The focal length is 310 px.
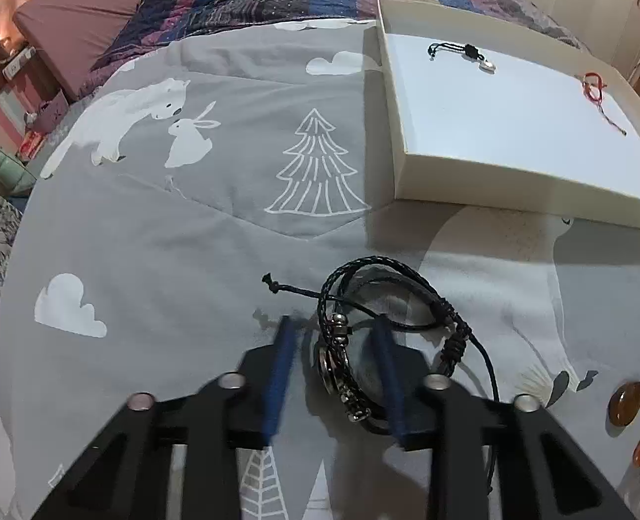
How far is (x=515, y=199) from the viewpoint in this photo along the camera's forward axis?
0.447 ft

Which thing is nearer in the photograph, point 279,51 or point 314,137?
point 314,137

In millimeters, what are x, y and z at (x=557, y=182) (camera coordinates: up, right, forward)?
(38, 119, 117)

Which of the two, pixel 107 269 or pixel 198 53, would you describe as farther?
pixel 198 53

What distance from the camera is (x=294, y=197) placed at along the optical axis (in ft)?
0.515

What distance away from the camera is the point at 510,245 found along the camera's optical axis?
0.452 ft

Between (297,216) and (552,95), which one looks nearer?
(297,216)

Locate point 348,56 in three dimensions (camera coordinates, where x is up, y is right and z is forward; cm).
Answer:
(16.9, 2.2, 21.3)

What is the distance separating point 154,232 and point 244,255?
59mm

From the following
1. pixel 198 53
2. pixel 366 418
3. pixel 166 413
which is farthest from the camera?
pixel 198 53

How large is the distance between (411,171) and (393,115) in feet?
0.157

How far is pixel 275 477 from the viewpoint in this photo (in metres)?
0.102

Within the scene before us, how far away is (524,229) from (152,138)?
25.2 cm

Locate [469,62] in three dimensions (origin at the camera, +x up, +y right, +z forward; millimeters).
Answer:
(181, 135, 212)

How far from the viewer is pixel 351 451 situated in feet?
0.345

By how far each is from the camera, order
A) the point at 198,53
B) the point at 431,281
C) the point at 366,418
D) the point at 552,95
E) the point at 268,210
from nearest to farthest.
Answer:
1. the point at 366,418
2. the point at 431,281
3. the point at 268,210
4. the point at 552,95
5. the point at 198,53

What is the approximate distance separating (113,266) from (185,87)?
0.546 feet

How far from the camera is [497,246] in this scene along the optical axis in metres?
0.138

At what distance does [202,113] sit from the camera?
0.638 ft

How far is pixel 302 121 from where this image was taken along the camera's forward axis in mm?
181

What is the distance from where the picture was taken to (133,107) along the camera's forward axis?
213mm

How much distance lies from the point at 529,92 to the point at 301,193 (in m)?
0.229

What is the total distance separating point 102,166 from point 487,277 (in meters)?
0.265
